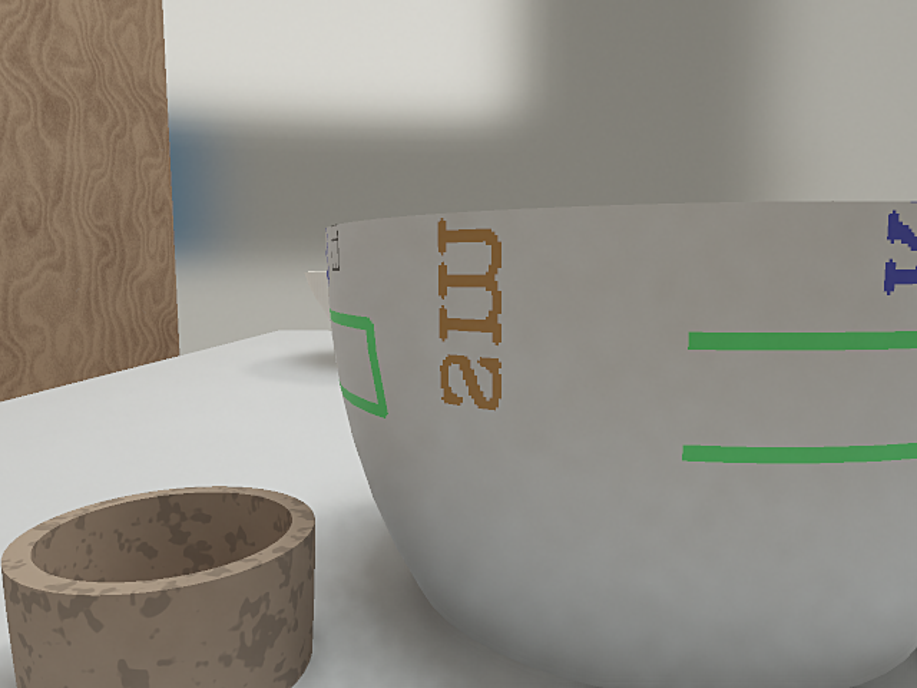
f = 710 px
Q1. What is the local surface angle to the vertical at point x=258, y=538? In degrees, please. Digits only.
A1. 2

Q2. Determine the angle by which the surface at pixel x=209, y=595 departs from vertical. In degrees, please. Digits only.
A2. 1

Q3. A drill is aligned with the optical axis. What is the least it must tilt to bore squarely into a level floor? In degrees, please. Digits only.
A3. 84

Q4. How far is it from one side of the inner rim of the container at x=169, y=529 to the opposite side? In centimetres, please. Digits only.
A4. 3.2

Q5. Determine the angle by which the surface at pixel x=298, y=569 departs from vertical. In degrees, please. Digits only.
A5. 2

